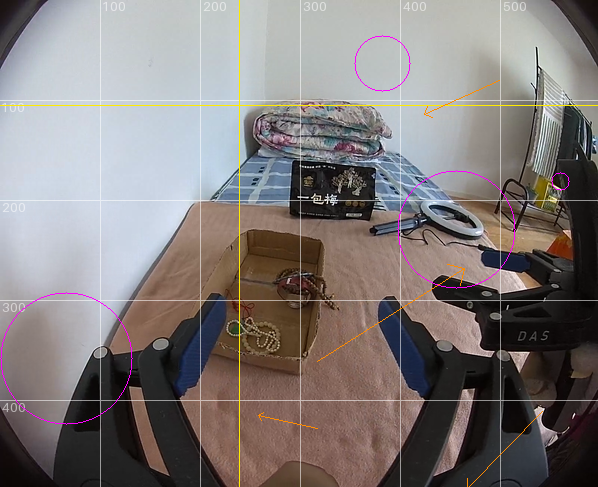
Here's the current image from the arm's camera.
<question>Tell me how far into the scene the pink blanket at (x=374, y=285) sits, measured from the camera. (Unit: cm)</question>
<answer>43.7 cm</answer>
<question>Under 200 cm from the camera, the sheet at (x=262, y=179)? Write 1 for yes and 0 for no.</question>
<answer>1</answer>
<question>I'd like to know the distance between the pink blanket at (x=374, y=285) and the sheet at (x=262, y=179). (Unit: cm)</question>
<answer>66.2 cm</answer>
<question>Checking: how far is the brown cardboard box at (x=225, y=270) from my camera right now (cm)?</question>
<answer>39.5 cm</answer>
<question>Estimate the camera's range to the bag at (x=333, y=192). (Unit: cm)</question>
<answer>61.4 cm</answer>
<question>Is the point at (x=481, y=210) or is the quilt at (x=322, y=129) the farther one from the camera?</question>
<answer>the point at (x=481, y=210)</answer>
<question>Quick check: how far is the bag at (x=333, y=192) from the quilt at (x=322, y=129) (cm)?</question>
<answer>67.6 cm</answer>
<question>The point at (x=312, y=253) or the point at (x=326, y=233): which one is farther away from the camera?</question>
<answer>the point at (x=326, y=233)</answer>
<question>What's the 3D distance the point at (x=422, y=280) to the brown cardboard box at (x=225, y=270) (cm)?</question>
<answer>40.8 cm</answer>
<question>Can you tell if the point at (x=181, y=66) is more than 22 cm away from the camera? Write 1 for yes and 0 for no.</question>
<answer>1</answer>
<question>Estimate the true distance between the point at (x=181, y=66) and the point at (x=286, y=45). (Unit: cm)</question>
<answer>119.0 cm</answer>
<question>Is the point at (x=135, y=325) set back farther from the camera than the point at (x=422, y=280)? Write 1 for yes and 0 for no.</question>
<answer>0</answer>
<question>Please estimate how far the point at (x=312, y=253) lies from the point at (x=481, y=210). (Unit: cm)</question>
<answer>195.8 cm</answer>
